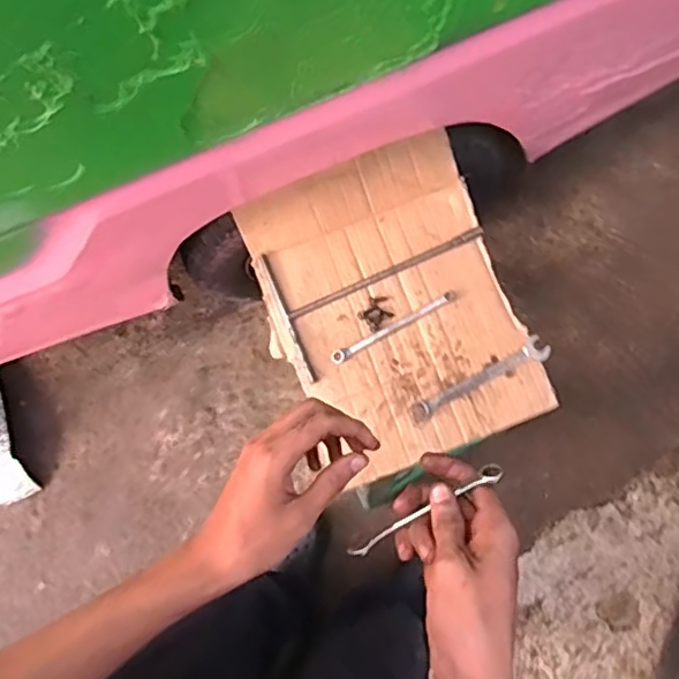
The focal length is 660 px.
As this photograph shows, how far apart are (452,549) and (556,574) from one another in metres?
0.965

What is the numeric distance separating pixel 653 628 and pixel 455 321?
2.552ft

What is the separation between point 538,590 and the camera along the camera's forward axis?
1.271m

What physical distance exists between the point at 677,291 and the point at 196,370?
98.9 cm

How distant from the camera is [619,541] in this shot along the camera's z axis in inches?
49.75

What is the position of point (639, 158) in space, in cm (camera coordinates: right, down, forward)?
(63.7, -38.4, 132.0)

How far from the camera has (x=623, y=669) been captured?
1.228 meters

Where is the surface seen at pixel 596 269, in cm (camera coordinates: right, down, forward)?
(53.2, -14.6, 131.3)

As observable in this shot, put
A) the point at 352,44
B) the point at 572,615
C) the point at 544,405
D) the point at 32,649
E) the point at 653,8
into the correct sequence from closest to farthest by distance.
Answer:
the point at 32,649 → the point at 352,44 → the point at 653,8 → the point at 544,405 → the point at 572,615

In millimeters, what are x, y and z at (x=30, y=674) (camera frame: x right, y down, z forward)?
(-173, 188, 408)

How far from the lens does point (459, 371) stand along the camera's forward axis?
2.866ft

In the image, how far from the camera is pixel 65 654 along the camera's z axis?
41.8cm

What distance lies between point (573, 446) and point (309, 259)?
70.1cm

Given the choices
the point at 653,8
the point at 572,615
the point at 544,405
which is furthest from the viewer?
the point at 572,615

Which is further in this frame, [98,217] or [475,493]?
[98,217]

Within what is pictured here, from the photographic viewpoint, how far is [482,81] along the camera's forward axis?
2.274 ft

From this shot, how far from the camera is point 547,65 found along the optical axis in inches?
28.03

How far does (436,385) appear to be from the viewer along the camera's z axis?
2.863ft

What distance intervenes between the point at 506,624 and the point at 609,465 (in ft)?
3.216

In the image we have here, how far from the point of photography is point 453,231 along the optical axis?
89.9 centimetres

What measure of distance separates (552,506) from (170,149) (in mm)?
1002

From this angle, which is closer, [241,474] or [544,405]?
[241,474]

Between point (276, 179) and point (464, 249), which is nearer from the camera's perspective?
point (276, 179)
